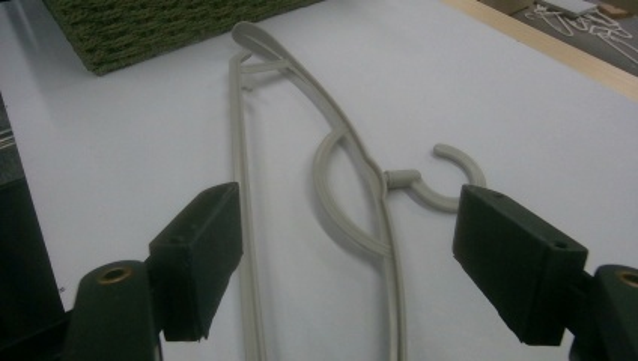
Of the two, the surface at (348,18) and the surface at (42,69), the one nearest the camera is the surface at (42,69).
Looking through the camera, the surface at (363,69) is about 34.2 centimeters away.
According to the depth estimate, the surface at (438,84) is 33.3 centimeters from the camera.
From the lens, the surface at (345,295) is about 20.1 centimeters away.
